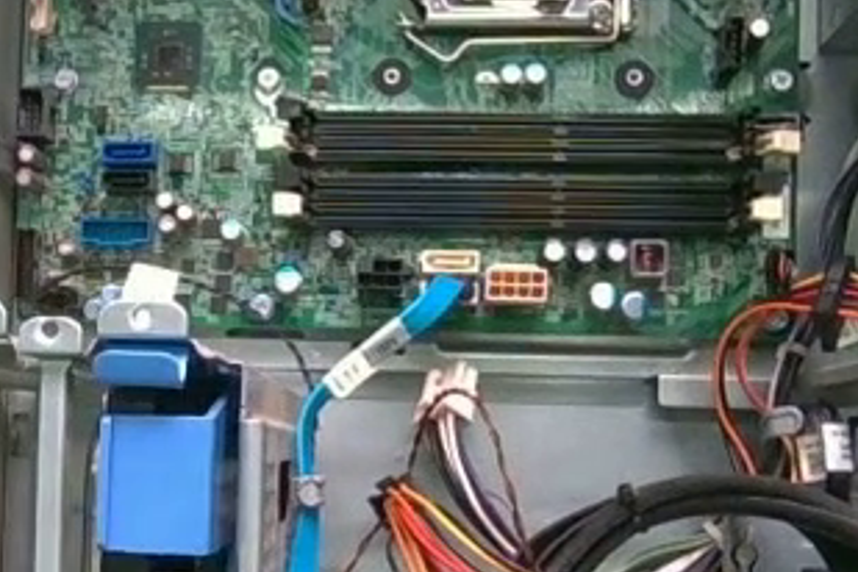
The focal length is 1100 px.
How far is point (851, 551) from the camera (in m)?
0.249
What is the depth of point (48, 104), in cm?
35.0
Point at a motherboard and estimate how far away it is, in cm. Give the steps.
Position in the image: (392, 15)
Endpoints: (28, 30), (797, 41)
Size in pixels = √((797 - 28)² + (41 - 30)²) = 769 px
Physical size ≈ 24.4 cm
Depth = focal length · physical size / size in pixels = 1100 · 24.4 / 769 = 34.9 cm
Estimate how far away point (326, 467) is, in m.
0.357
